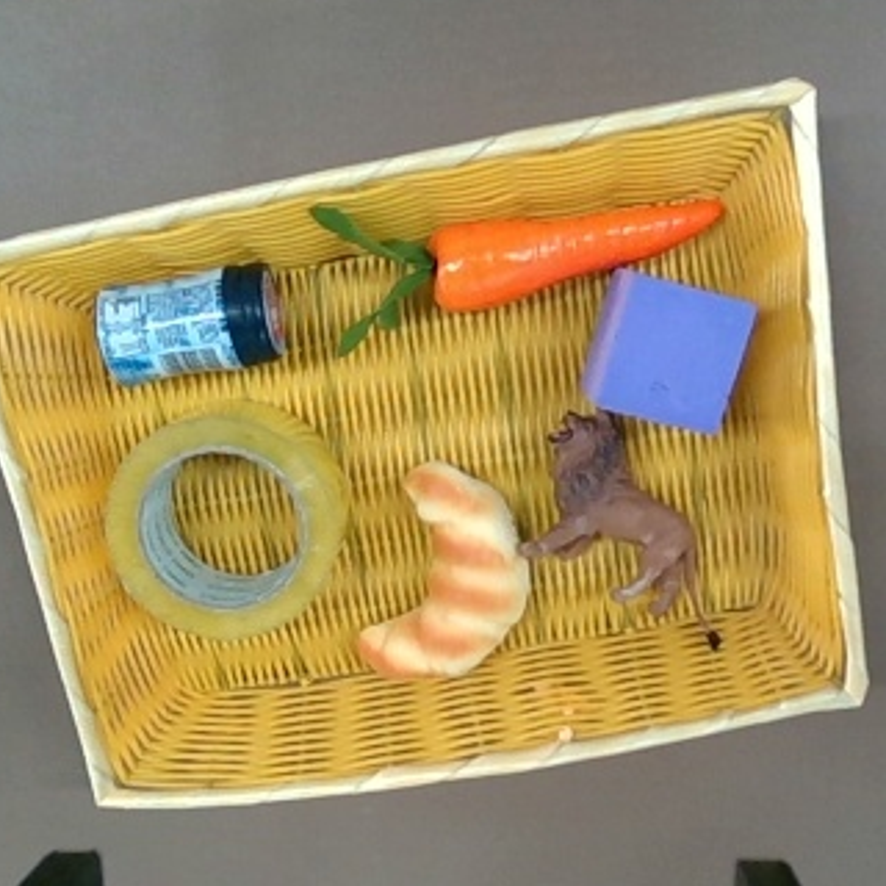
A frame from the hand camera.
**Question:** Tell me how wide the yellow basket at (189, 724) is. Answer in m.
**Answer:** Approximately 0.368 m.

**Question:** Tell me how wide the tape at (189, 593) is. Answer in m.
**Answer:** Approximately 0.119 m.

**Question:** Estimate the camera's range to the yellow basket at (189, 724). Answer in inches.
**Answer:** About 21.8 in from the camera.

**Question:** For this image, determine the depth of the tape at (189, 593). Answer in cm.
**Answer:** Depth: 52.8 cm.

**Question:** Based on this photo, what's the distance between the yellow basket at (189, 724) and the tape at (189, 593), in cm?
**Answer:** It comes to 7.5 cm.

